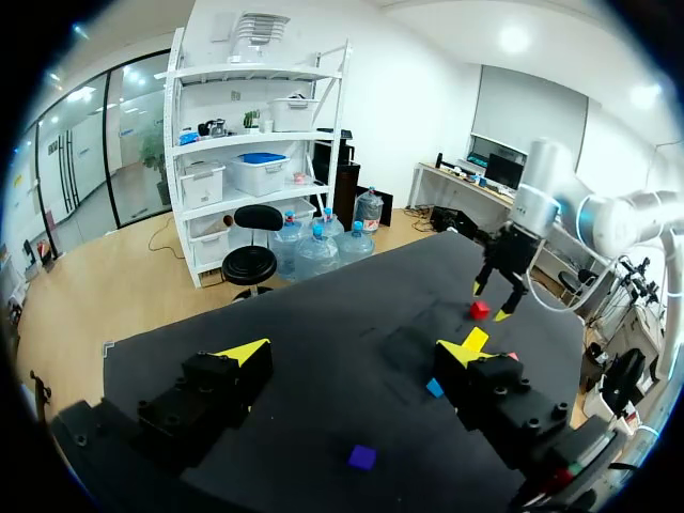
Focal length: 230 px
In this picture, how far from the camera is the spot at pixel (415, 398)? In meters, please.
About 0.300 m from the camera.
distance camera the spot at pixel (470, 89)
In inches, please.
82.2 in.
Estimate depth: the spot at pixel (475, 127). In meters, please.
Approximately 2.369 m.
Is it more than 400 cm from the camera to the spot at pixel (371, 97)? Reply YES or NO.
NO
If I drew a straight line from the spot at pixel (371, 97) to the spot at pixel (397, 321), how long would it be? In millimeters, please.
They're about 2159 mm apart.
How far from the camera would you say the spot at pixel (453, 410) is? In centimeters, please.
The spot at pixel (453, 410) sits about 27.9 cm away.
